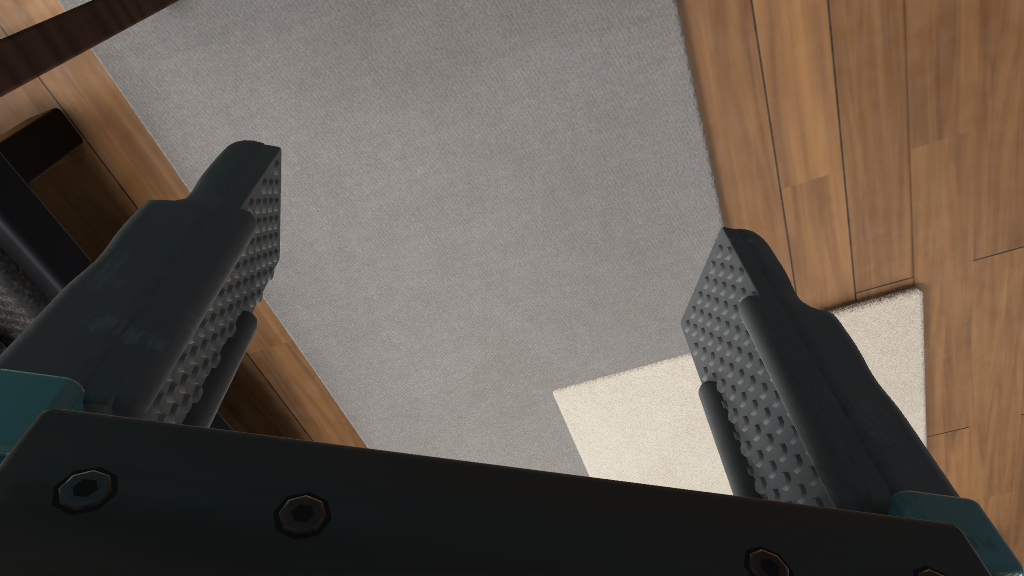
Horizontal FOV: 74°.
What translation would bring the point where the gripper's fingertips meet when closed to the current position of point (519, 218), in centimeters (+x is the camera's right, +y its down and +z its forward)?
(1.9, -13.7, 129.4)

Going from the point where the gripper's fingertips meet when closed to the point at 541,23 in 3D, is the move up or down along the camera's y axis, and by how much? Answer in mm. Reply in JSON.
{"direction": "up", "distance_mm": 465}

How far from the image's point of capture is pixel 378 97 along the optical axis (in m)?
1.298

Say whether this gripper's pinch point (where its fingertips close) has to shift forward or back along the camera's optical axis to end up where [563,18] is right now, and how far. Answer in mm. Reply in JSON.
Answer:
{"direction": "forward", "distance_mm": 1068}

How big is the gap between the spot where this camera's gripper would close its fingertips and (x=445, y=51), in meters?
1.183

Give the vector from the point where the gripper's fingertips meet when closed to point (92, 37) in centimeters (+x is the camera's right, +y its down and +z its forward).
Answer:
(-56.3, -32.8, 76.7)

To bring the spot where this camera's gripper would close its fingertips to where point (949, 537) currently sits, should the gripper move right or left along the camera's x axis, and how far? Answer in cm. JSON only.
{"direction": "right", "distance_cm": 5.0}

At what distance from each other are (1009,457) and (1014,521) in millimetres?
316

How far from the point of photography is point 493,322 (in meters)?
1.602

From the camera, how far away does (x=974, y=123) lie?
1369 millimetres

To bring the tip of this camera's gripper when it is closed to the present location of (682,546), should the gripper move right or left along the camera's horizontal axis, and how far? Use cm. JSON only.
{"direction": "right", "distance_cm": 1.9}

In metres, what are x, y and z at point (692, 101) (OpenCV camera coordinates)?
(0.346, -0.358, 1.309)

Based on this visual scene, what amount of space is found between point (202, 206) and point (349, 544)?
7.6 centimetres

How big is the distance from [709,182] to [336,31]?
783 mm

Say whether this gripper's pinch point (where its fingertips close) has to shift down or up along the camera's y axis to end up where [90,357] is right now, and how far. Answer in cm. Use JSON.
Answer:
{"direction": "down", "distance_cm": 1.9}

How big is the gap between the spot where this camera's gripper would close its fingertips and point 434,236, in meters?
1.331

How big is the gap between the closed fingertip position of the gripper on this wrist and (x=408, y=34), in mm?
1184

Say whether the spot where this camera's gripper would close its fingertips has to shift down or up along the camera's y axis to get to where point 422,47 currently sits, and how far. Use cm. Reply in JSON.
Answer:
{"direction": "up", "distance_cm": 42.9}

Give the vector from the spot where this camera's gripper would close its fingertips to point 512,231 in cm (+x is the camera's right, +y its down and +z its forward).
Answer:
(0.4, -11.1, 131.2)

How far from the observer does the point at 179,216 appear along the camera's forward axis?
109 mm
